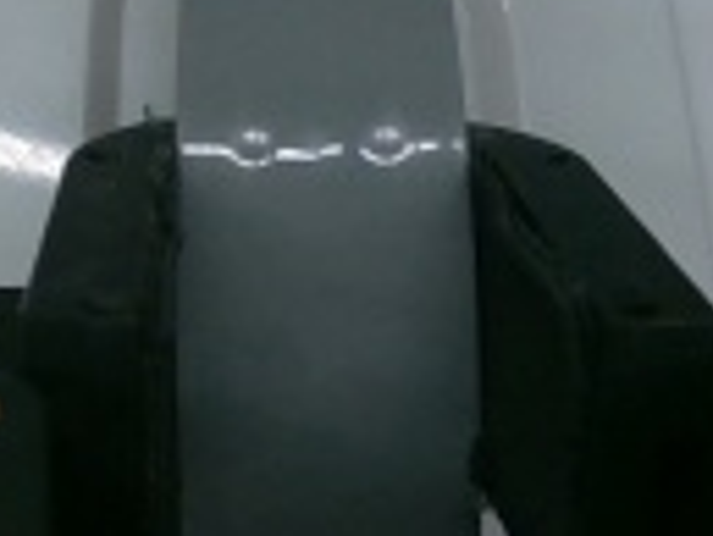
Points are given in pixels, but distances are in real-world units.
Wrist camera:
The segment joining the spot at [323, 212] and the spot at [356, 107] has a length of 10 millimetres.
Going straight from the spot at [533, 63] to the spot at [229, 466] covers 94 millimetres.
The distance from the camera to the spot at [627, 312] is 79 millimetres.
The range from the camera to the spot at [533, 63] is 170 millimetres.
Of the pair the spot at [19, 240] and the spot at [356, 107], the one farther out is the spot at [19, 240].
